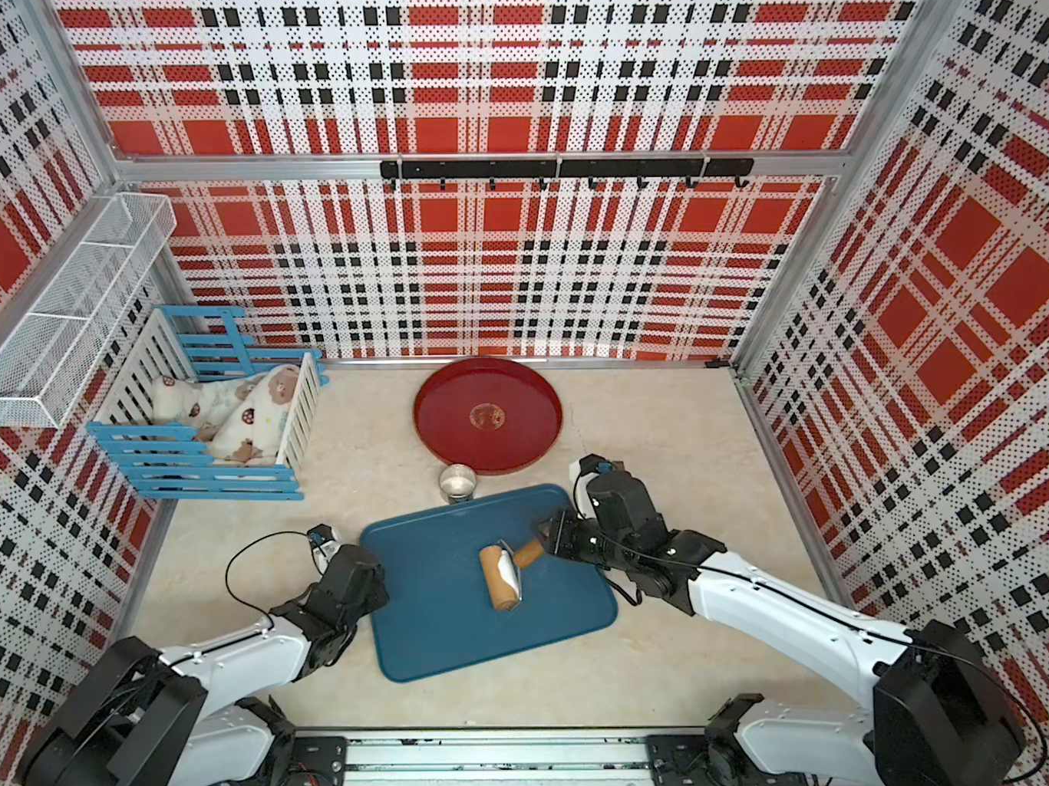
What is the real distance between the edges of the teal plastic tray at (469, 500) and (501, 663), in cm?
27.9
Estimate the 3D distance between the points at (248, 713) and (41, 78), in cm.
89.1
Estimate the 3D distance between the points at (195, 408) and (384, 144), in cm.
60.3
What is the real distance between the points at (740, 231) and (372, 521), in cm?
85.3
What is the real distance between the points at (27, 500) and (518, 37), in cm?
92.1
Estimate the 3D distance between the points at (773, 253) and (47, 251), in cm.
121.6
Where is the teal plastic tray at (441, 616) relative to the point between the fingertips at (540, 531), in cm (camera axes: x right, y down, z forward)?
-15.1, 13.6, 1.9
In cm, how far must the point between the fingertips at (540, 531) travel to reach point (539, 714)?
25.7
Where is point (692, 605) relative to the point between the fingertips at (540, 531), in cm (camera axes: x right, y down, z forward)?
11.9, 2.4, -26.4
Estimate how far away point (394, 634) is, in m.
0.857
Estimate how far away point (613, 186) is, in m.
0.974
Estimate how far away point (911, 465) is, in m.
0.823
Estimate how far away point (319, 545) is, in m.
0.811
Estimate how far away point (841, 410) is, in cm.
96.9
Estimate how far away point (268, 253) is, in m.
1.079
